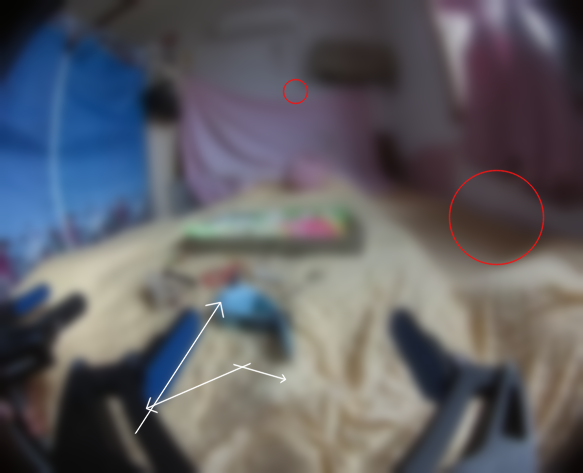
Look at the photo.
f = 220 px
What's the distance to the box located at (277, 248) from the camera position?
Roughly 15.1in.

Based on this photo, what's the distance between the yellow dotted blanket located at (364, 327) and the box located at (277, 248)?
Roughly 8.3in.

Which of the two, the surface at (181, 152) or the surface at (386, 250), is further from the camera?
The surface at (181, 152).

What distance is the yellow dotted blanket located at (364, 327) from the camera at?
Roughly 8.7in.

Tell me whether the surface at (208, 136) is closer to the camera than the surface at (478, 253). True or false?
False.

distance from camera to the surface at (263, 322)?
Roughly 8.1in.

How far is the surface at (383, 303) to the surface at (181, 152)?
Roughly 75.5in.

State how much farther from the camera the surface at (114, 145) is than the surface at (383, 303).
Roughly 21.8in.

